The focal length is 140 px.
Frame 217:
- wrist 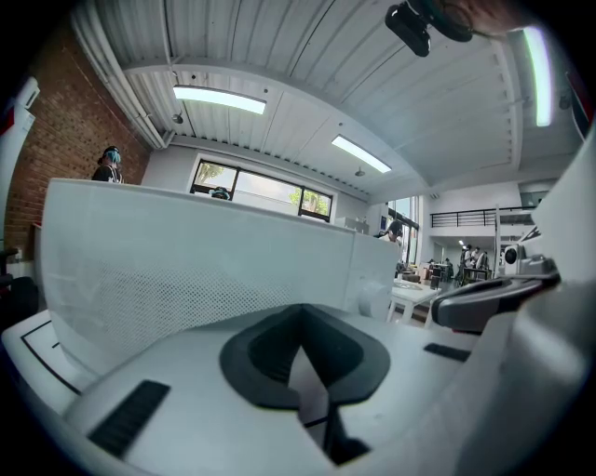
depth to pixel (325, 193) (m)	3.7
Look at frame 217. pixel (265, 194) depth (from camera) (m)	3.1
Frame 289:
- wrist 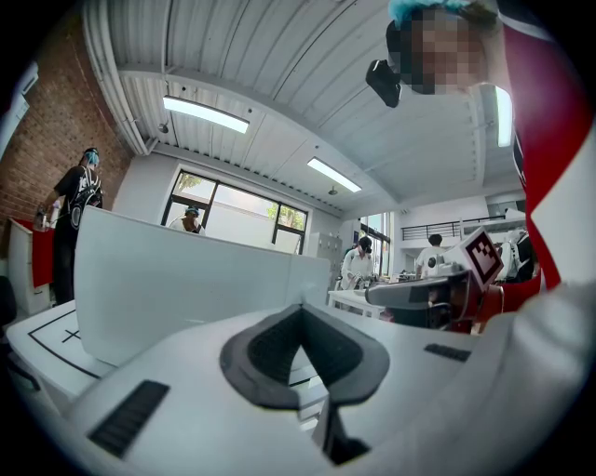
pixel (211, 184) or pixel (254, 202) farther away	pixel (254, 202)
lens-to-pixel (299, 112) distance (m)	1.5
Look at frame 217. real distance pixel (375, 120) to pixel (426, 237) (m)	6.2
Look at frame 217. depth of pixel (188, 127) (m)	1.8
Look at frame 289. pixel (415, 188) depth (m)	2.5
